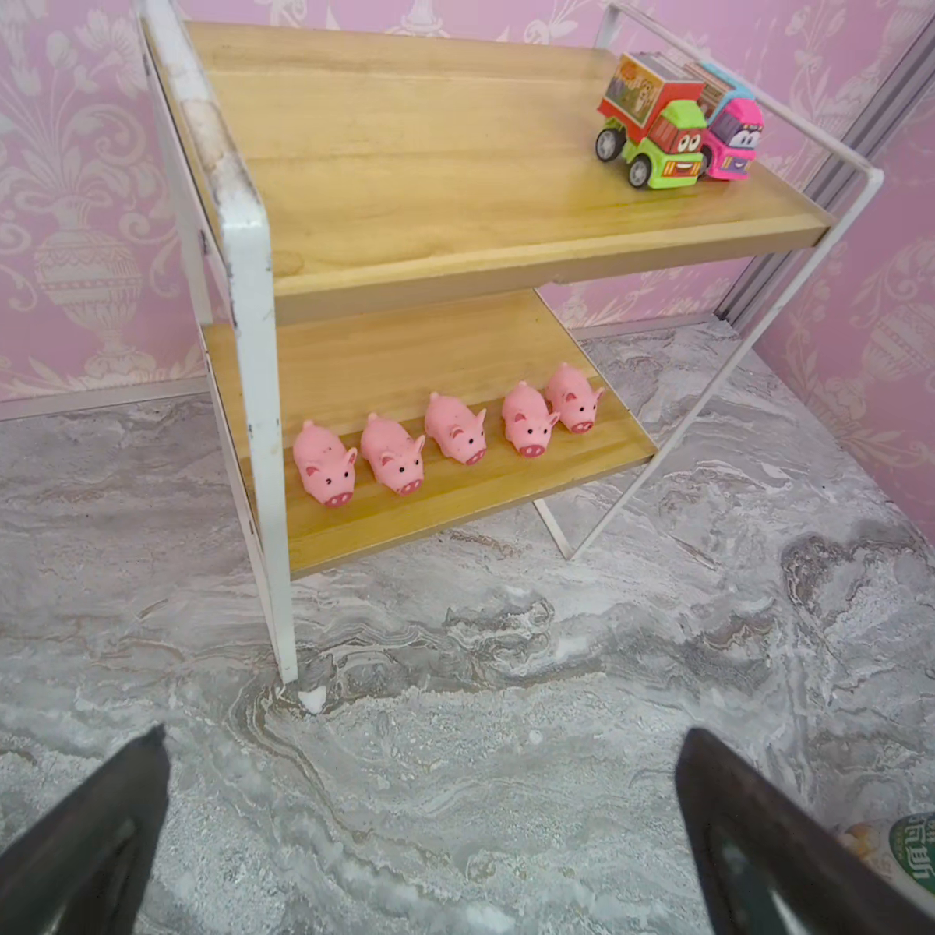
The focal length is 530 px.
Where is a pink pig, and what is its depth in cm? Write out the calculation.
Position in the image: (322, 456)
Edges: (307, 491), (340, 440)
Size in pixels = √((340 − 307)² + (491 − 440)²) = 61 px
Physical size ≈ 3.4 cm
Distance from the camera = focal length × physical size ÷ size in pixels = 530 × 3.4 ÷ 61 = 29.5 cm
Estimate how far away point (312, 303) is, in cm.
15.9
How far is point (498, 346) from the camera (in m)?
0.431
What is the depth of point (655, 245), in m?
0.211
